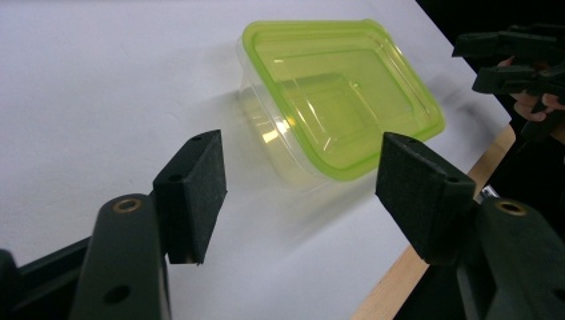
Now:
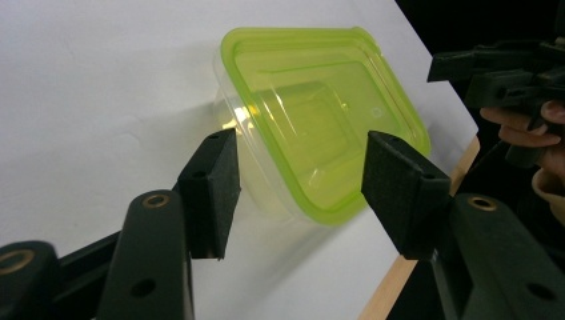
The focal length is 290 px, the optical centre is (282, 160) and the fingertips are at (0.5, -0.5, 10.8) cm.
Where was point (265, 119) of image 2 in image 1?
[288, 104]
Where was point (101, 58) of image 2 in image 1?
[148, 55]
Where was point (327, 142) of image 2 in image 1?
[345, 124]
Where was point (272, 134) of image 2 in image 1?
[294, 117]
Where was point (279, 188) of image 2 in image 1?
[302, 161]
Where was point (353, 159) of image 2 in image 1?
[372, 140]
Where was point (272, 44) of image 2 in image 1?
[287, 36]
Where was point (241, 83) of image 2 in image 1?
[265, 72]
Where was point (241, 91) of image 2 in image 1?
[266, 80]
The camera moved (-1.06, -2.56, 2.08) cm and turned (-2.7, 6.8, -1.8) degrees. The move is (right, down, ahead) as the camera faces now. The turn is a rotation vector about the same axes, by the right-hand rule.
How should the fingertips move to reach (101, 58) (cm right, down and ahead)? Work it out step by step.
In image 1: (148, 55)
Lens distortion: small
Corrected for the turn = (148, 55) rotated by (2.7, -6.8, 1.8) degrees = (104, 27)
Shift in y = 27 - 58 = -31 px
Pixels from centre = 27 - 160 = -133 px
Depth = (focal length · move down - pixels from centre · move ahead) / shift = (290 · (-2.56) - (-133) · 2.08) / (-31) = (-742.4 - (-276.64)) / (-31) = -465.76 / (-31) = 15.0 cm
Right of the camera = (x - centre x) · depth / focal length = (101 - 282) · 15.0 / 290 = -9.4 cm
Down from the camera = (y - centre y) · depth / focal length = (58 - 160) · 15.0 / 290 = -5.3 cm
From the fingertips = (right, down, depth) - fingertips = (-9.4, -5.3, 15.0) - (0.5, -0.5, 10.8) = (-9.9, -4.8, 4.2) cm
Between the fingers? no
